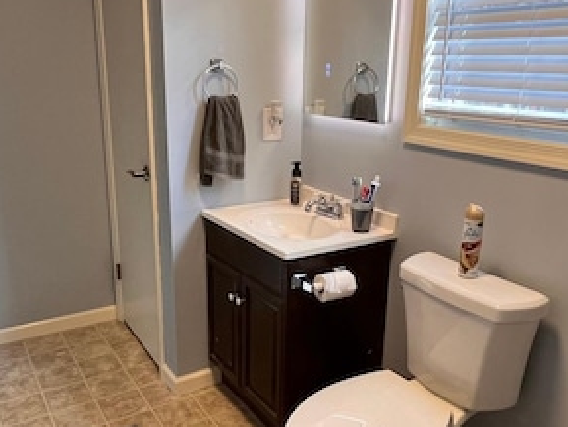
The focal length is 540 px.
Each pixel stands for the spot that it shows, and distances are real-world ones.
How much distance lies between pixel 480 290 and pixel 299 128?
116 centimetres

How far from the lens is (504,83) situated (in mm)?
1603

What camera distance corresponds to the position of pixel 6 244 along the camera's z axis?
2702 millimetres

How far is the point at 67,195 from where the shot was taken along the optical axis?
110 inches

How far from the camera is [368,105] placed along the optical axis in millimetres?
2039

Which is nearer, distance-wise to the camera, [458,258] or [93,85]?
[458,258]

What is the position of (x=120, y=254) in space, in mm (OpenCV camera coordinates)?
(-884, 227, 2908)

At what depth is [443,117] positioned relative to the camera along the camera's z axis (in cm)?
178

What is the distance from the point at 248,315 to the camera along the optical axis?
6.70ft

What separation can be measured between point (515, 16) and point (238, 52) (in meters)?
1.06

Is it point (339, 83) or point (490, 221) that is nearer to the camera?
point (490, 221)

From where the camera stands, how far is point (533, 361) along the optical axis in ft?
5.16

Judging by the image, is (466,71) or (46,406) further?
(46,406)

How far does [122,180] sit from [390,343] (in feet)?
4.98

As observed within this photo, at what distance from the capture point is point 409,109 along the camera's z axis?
187 centimetres

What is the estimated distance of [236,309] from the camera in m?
2.11

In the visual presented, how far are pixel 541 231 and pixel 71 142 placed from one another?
7.29ft

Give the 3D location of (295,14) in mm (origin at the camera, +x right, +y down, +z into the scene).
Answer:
(48, -825, 2280)

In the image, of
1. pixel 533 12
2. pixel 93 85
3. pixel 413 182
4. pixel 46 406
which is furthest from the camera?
pixel 93 85

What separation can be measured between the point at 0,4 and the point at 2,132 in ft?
1.88

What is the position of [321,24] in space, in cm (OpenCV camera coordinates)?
(15, -76, 221)

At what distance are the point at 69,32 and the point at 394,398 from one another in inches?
88.1

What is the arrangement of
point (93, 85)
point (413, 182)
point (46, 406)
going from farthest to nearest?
point (93, 85) → point (46, 406) → point (413, 182)
